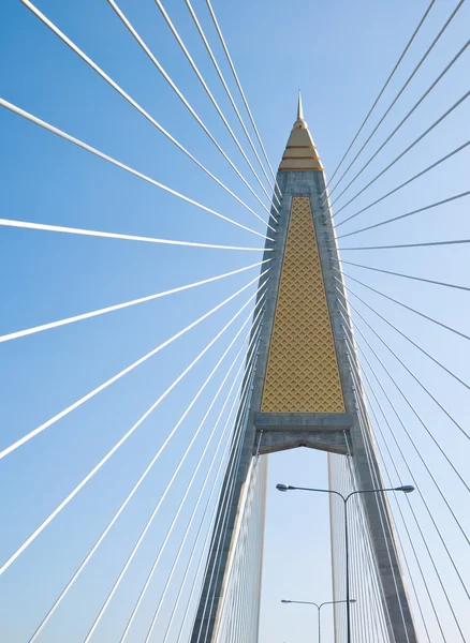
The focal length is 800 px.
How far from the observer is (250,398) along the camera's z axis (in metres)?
21.9

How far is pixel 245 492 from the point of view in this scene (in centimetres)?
2102

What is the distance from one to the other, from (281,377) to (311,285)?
112 inches

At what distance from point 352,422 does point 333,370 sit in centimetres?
159

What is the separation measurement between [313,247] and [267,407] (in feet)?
16.0

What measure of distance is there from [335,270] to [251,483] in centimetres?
641

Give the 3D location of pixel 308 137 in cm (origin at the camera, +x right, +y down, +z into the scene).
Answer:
(232, -581, 2534)

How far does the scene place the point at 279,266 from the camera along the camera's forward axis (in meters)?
23.1

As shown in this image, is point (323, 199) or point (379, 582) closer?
point (379, 582)

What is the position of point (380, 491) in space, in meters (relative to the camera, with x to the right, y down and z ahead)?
(3.60, 4.22, 19.91)

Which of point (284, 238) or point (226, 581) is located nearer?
point (226, 581)

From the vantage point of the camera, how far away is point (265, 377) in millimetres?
22141

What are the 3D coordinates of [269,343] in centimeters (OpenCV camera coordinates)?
(98, 62, 2247)

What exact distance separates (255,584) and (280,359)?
11.0 m

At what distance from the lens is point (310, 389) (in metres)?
21.9

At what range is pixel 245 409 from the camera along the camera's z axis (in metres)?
21.7

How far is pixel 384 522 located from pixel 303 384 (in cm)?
436

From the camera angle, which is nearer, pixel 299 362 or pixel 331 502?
pixel 299 362

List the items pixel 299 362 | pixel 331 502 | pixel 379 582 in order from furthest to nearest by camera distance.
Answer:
1. pixel 331 502
2. pixel 299 362
3. pixel 379 582

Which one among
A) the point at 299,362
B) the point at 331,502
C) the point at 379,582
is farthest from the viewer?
the point at 331,502

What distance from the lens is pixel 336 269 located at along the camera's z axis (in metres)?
22.7

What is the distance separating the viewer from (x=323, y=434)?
21719 mm

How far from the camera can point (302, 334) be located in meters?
22.5
